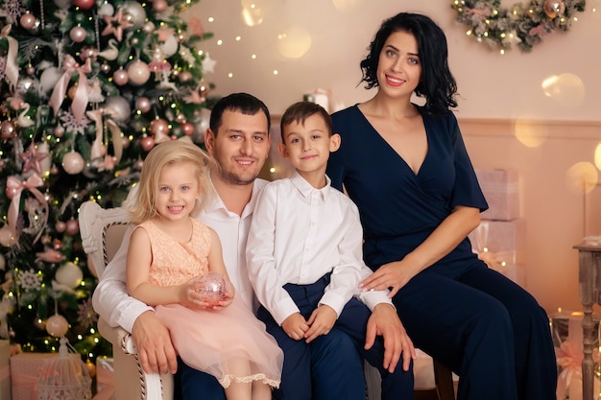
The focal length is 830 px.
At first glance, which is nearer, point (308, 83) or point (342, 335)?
point (342, 335)

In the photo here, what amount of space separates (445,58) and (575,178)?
1865mm

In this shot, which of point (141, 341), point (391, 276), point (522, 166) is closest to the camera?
point (141, 341)

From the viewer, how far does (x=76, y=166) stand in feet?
11.8

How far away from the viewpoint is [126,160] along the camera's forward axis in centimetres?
385

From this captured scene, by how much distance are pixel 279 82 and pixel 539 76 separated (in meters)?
1.46

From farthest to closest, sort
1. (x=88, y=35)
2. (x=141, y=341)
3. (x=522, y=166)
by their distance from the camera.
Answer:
(x=522, y=166)
(x=88, y=35)
(x=141, y=341)

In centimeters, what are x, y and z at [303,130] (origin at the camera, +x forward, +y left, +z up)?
(255, -1, 21)

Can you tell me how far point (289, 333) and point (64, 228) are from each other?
1718 millimetres

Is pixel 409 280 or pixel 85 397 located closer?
pixel 409 280

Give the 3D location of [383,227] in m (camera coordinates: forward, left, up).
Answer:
(2.75, -0.28, -0.09)

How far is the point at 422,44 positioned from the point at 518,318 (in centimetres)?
94

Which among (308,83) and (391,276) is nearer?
(391,276)

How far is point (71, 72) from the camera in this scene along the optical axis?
3.58 m

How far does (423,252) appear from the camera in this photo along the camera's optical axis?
2666 millimetres

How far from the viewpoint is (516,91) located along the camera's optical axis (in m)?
4.46

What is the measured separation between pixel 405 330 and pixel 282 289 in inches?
17.9

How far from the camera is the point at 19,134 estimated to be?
3.68m

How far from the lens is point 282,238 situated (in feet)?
8.33

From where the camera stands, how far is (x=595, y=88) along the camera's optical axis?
4.32 metres

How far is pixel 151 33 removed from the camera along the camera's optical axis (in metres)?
3.79

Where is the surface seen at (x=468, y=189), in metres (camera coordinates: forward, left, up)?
(2.79, -0.57, 0.04)

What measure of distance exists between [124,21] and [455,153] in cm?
166
